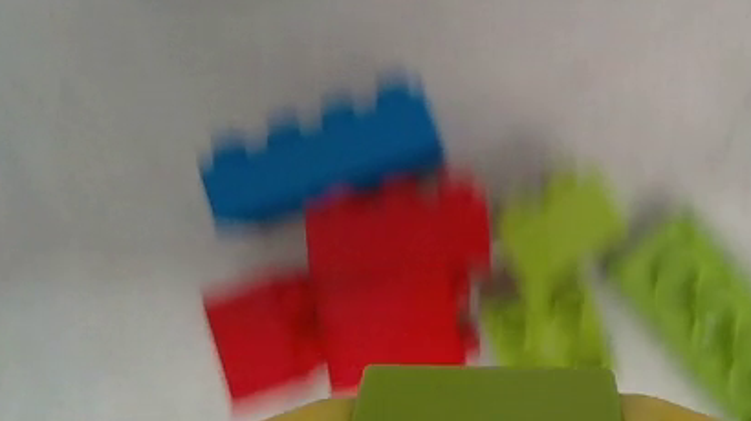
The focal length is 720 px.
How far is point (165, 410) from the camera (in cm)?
21.6
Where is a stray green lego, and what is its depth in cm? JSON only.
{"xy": [678, 275], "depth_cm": 20.5}
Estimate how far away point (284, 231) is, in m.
0.220
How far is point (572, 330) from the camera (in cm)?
19.6
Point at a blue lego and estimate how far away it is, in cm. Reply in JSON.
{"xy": [356, 147], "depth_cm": 19.0}
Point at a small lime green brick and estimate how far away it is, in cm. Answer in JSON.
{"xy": [568, 224], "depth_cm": 18.7}
